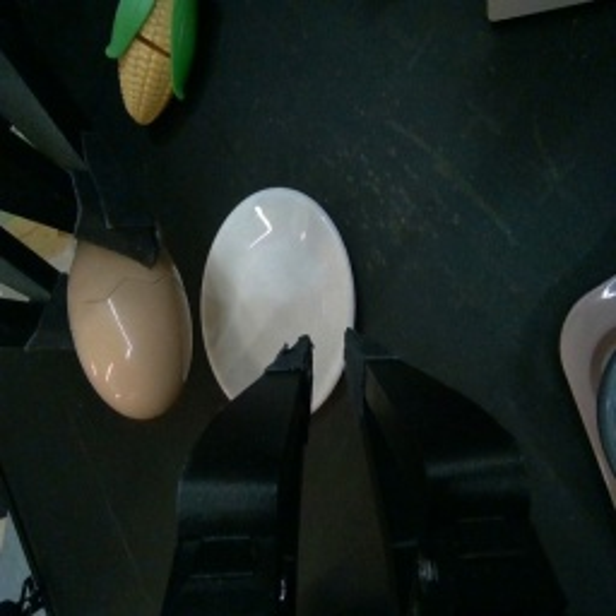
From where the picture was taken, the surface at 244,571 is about 0.07 meters away.
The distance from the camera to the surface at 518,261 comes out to 0.17 meters.
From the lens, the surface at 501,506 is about 0.07 meters away.
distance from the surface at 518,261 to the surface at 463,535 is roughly 0.13 meters
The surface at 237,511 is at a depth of 0.07 meters.
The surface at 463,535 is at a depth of 0.07 meters.
